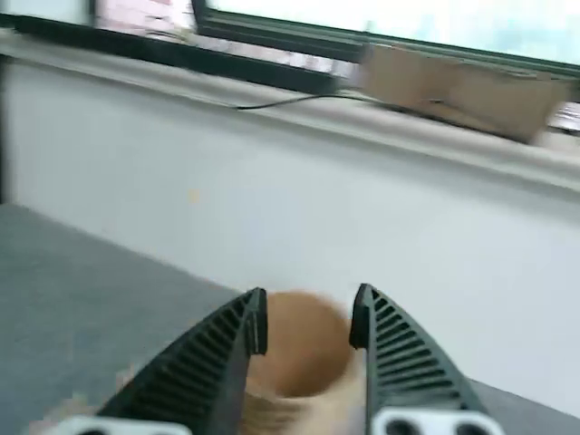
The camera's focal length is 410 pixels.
<question>As seen in the photo, which lies farther from the camera: point (175, 130) or point (32, 368)?
(A) point (175, 130)
(B) point (32, 368)</question>
<answer>(A) point (175, 130)</answer>
<question>Which of these is closer to the viewer: point (560, 140) or point (301, 195)?
(A) point (560, 140)
(B) point (301, 195)</question>
<answer>(A) point (560, 140)</answer>
<question>Nearer to camera: point (105, 374), or point (391, 236)?
(A) point (391, 236)
(B) point (105, 374)</question>
<answer>(B) point (105, 374)</answer>
